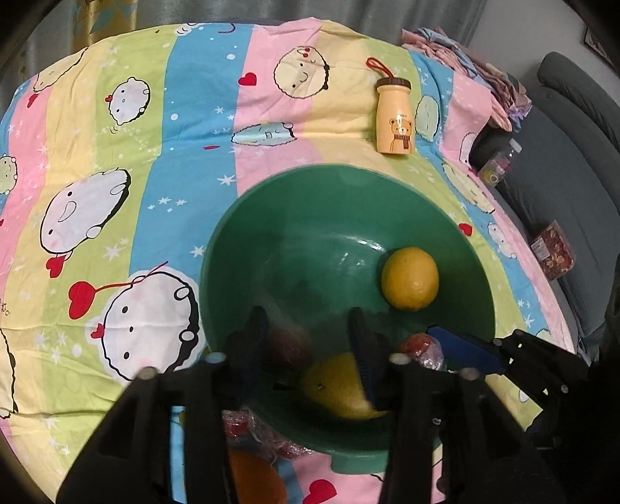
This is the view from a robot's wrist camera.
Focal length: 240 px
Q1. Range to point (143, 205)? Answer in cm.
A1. approx. 22.0 cm

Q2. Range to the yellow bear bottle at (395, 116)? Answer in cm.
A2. approx. 32.5 cm

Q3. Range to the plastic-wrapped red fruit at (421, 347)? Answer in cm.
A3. approx. 11.3 cm

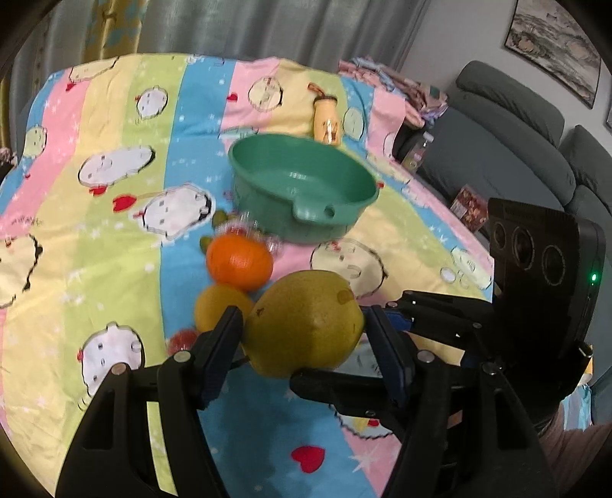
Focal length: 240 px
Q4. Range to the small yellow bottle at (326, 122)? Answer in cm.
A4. approx. 52.7 cm

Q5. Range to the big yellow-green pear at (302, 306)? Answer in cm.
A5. approx. 10.5 cm

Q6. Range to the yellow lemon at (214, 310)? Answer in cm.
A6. approx. 16.0 cm

